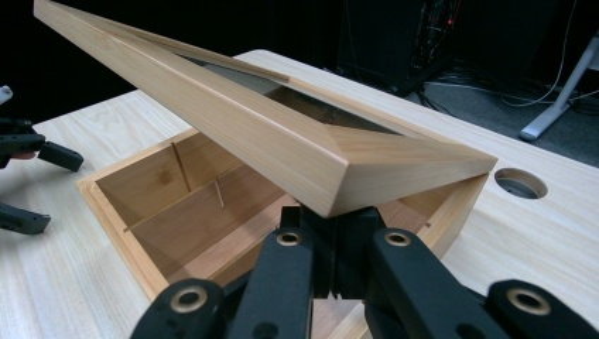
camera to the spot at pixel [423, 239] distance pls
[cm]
The spot at pixel [423, 239] sits about 18.9 centimeters away.
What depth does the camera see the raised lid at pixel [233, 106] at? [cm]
About 8.6 centimeters from the camera.
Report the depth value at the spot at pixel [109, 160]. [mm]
Looks like 384 millimeters.
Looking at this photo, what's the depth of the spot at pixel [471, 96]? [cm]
Roughly 187.1 centimeters.
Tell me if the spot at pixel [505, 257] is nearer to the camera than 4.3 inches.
No.
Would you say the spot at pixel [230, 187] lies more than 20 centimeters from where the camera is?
Yes.
